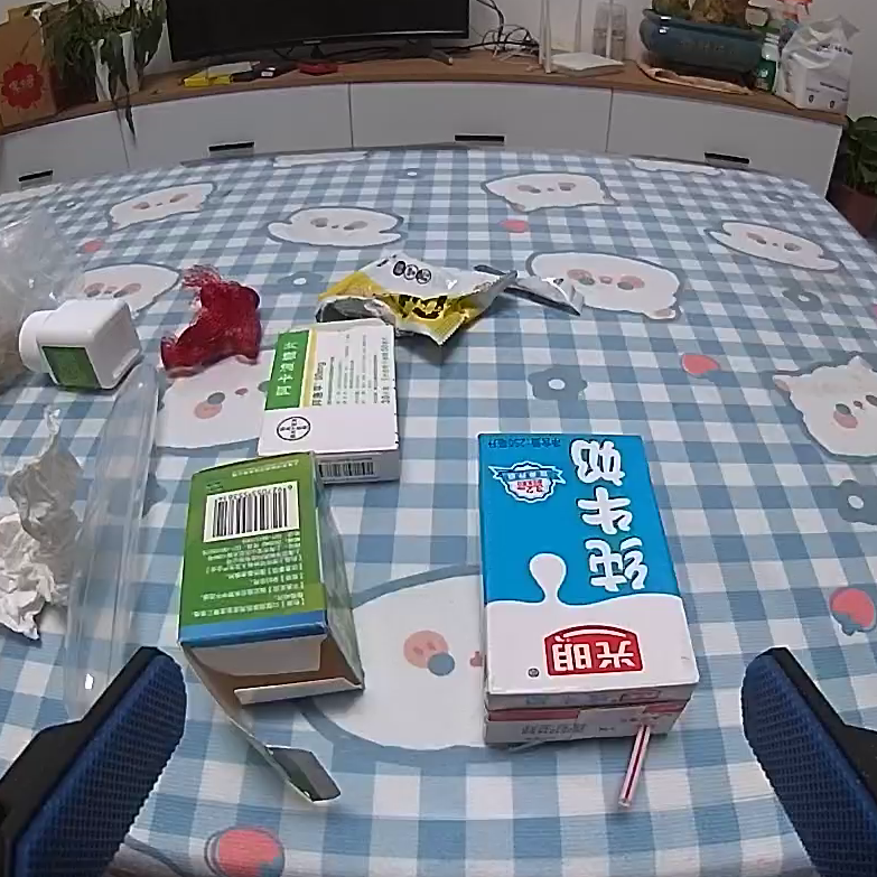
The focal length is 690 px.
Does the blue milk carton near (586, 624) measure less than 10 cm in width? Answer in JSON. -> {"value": true}
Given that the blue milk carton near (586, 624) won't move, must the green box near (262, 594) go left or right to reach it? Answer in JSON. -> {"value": "right"}
